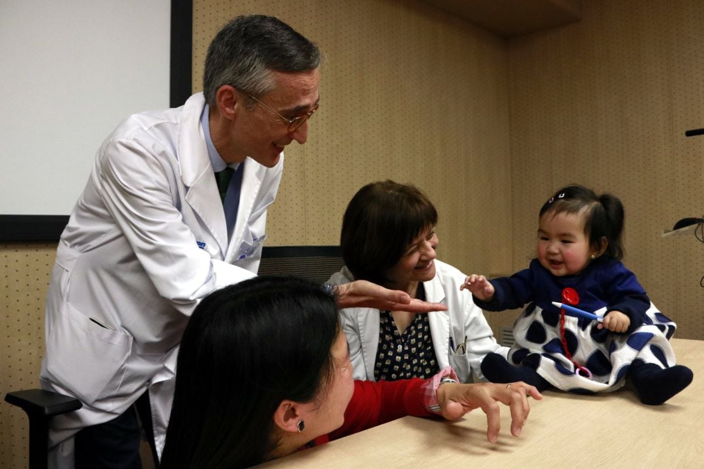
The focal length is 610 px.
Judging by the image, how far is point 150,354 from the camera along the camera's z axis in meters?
1.46

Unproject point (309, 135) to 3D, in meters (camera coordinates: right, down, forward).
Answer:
(-0.22, -0.50, 3.05)

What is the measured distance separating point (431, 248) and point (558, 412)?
702 millimetres

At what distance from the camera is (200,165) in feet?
4.70

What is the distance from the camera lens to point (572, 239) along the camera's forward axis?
1.50m

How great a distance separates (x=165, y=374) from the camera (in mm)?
1446

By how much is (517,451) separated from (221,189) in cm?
101

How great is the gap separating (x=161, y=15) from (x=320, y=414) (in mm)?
2007

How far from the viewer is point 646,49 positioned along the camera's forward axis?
12.4 ft

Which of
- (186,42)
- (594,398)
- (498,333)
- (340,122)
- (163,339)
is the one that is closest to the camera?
(594,398)

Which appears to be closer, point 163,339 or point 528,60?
point 163,339

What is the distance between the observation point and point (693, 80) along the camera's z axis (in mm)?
3604

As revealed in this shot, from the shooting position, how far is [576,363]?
132cm

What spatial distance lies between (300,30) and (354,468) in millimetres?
2623

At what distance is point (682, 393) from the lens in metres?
1.19

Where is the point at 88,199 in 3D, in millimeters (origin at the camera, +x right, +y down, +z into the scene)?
(-622, -82, 1428)

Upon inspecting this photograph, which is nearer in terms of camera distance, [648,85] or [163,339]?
[163,339]

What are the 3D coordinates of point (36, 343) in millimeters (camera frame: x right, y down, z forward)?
(-1103, 381, 2115)

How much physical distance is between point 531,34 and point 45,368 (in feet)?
13.0

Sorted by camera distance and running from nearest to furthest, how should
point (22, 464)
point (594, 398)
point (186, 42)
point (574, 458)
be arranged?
point (574, 458), point (594, 398), point (22, 464), point (186, 42)

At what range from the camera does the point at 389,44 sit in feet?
11.6

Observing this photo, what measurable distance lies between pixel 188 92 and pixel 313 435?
6.18ft

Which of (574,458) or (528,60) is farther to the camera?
(528,60)
